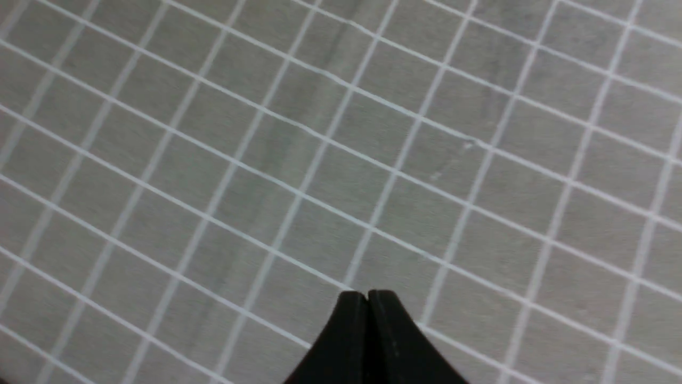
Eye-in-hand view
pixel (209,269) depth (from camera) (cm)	30.0
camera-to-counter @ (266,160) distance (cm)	31.4
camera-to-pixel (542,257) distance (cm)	28.9
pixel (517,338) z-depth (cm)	27.8
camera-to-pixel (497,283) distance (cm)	28.7
